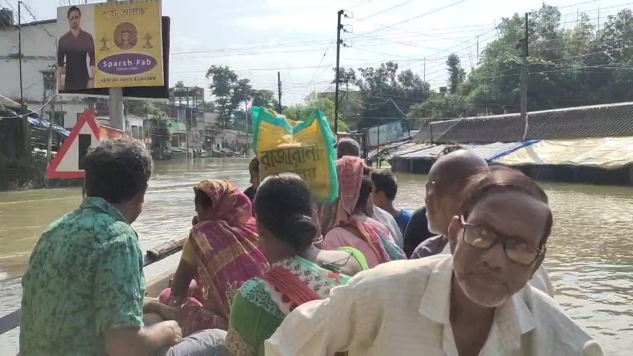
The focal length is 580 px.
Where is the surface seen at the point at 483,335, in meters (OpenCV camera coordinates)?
(0.40, 0.37, 1.39)

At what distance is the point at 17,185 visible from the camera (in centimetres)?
2609

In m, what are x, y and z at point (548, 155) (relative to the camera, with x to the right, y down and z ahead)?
(10.20, -0.97, 25.72)

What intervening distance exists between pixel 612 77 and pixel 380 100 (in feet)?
73.5

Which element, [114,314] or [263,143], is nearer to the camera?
[114,314]

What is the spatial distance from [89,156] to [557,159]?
82.5 ft

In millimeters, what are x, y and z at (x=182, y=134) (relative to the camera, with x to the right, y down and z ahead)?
(-14219, -4582, 61875)

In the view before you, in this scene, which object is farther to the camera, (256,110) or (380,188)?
(380,188)

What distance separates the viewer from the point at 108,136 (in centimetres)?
453

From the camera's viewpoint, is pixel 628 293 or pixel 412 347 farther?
pixel 628 293

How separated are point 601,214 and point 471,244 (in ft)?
49.1

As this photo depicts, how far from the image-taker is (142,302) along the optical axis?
2174mm

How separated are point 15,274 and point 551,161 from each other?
21632 mm

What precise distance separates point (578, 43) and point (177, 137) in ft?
126

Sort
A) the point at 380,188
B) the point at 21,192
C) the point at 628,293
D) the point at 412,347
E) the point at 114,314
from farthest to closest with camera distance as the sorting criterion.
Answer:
1. the point at 21,192
2. the point at 628,293
3. the point at 380,188
4. the point at 114,314
5. the point at 412,347

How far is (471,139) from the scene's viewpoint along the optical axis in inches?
1328

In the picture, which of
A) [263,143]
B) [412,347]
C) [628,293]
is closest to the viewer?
[412,347]

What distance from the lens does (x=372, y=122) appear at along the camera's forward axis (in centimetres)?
5750

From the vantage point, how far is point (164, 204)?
18656 millimetres

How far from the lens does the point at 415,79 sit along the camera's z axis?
6494cm

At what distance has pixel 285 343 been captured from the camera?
4.38ft

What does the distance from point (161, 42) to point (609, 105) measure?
26636 mm

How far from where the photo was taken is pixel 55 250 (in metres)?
2.10
